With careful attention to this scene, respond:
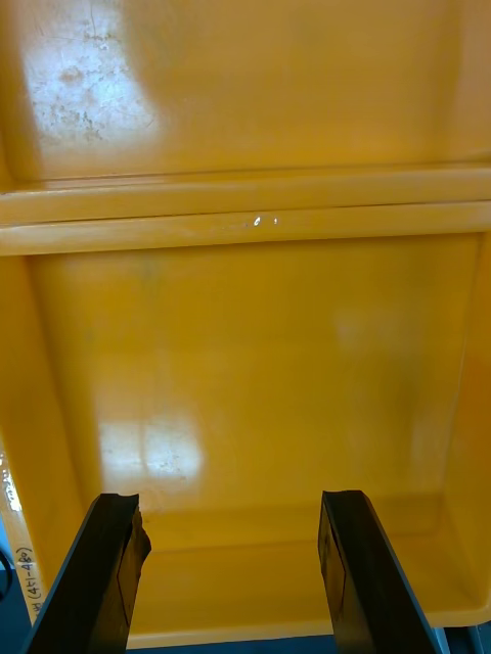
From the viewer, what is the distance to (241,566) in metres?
0.33

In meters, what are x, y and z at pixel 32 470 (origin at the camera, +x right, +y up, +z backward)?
(-0.136, -0.103, -0.266)

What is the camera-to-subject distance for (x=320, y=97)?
0.24 metres

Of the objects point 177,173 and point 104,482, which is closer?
point 177,173

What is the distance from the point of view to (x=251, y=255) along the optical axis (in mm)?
264

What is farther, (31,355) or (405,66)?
(31,355)

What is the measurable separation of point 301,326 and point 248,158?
11.6 cm

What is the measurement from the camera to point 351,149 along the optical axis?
247 millimetres

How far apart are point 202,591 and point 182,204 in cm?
29.9

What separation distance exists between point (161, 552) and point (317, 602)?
0.443 ft

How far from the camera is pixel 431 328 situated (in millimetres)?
285

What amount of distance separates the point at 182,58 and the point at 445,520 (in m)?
0.40

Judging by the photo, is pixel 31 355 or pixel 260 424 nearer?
pixel 31 355

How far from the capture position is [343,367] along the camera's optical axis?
0.29 m

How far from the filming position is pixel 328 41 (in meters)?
0.23

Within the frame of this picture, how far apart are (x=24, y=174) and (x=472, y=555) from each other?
0.42 metres

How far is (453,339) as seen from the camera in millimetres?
289

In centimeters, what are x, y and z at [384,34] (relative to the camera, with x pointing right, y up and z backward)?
(8.5, 16.2, -22.7)

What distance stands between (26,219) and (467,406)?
0.31 meters

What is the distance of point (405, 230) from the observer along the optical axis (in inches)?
7.85

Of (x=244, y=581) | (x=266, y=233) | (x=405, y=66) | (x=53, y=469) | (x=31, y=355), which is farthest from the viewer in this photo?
(x=244, y=581)

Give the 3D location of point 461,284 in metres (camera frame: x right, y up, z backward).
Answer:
(0.156, 0.022, -0.275)

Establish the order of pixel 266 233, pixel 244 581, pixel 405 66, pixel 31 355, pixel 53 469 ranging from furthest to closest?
1. pixel 244 581
2. pixel 53 469
3. pixel 31 355
4. pixel 405 66
5. pixel 266 233
